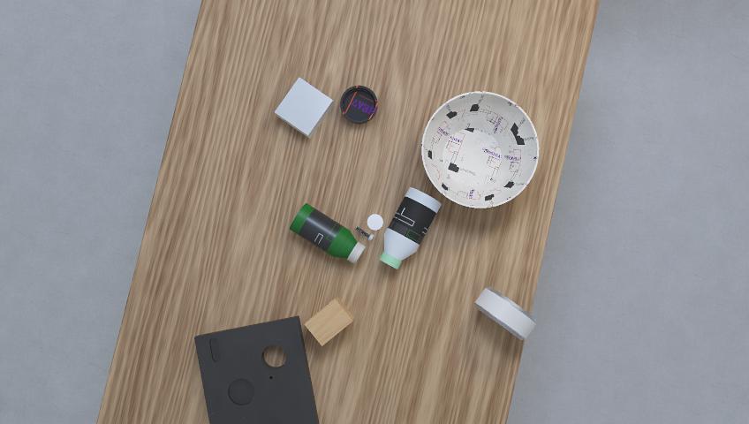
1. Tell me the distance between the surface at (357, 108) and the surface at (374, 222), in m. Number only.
0.169
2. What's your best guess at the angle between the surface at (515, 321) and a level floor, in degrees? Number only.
12
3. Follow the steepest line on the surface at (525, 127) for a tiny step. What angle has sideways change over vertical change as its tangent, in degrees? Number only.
15
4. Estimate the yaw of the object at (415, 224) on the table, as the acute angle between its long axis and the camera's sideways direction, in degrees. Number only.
61
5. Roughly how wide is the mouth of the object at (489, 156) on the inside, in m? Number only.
0.154
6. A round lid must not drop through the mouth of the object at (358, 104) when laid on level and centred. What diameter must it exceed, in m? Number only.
0.048
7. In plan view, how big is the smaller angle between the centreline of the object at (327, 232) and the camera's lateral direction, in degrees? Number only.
32
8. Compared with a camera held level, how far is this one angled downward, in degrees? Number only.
87
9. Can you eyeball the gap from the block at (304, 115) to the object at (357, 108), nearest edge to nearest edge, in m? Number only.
0.010
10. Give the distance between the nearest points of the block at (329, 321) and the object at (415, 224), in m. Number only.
0.081
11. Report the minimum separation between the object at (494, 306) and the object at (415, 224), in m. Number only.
0.108
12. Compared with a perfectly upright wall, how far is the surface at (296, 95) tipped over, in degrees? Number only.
90
